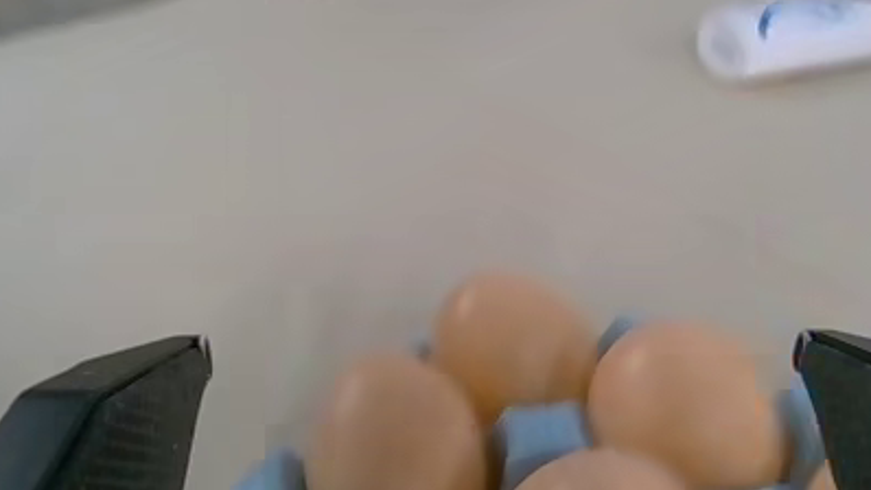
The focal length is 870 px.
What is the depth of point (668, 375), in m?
0.194
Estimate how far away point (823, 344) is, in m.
0.100
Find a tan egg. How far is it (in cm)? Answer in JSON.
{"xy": [399, 460], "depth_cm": 18.0}
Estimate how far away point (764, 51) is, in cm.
43.6
